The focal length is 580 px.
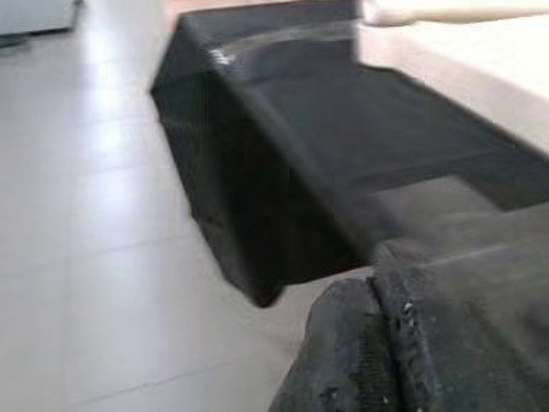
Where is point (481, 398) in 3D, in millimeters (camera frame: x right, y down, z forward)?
(23, 21, 61)

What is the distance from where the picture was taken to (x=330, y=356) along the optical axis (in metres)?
0.069

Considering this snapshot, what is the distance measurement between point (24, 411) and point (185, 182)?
18.45 inches

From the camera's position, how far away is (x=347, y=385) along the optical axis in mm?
64

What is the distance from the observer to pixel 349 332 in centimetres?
7.2

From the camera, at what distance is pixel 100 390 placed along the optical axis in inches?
37.80

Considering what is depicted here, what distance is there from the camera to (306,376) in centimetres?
6.8

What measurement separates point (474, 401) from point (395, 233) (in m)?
0.192

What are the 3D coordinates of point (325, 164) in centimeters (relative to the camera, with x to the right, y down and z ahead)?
(2.8, -2.2, 32.0)

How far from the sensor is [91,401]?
0.941m

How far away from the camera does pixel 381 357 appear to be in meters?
0.069

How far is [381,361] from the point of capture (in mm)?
68

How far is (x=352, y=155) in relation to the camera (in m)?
0.326

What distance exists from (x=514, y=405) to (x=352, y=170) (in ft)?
0.833

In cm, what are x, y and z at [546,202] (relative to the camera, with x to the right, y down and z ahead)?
(12.8, -0.2, 26.0)

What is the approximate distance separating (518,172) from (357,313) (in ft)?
0.801
